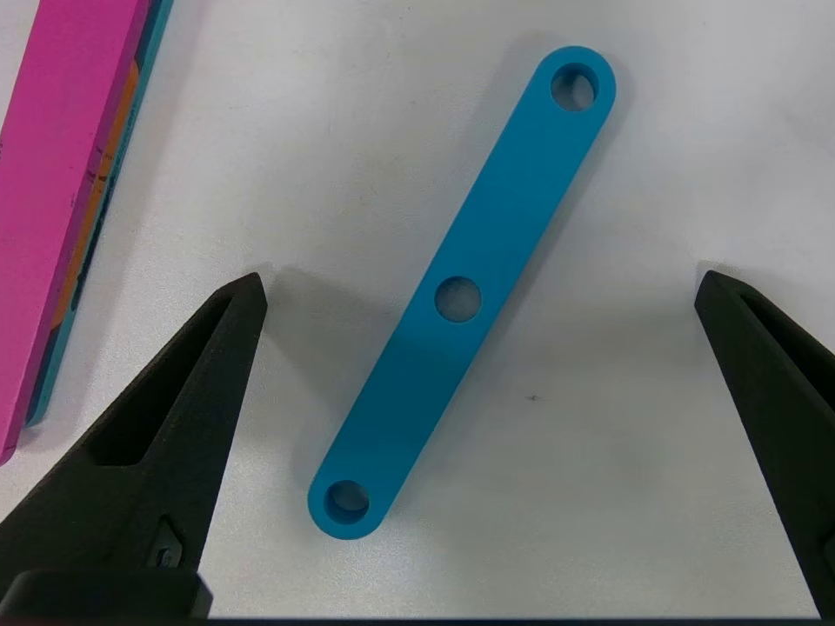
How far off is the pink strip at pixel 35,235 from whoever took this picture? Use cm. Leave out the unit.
11.6
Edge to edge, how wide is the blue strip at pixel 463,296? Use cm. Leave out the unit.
1.8
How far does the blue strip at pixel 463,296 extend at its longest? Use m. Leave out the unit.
0.118
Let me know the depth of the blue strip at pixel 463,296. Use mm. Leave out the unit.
126
